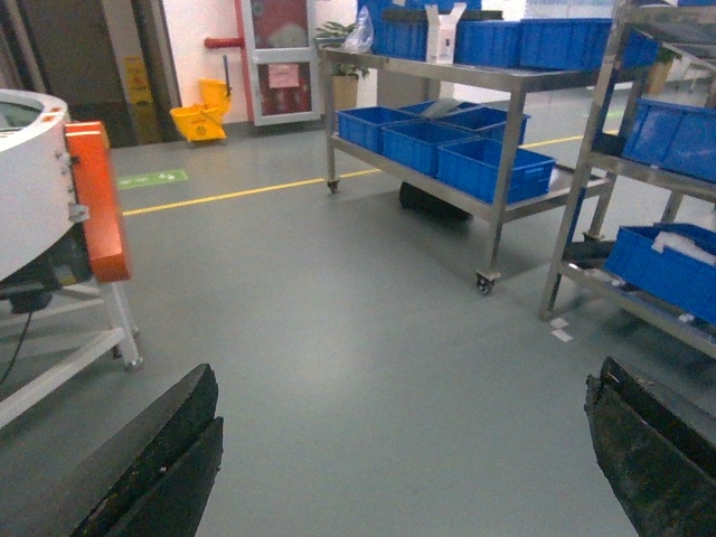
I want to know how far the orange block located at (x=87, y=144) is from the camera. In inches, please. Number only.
45.5
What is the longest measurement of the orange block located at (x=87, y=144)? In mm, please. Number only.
422
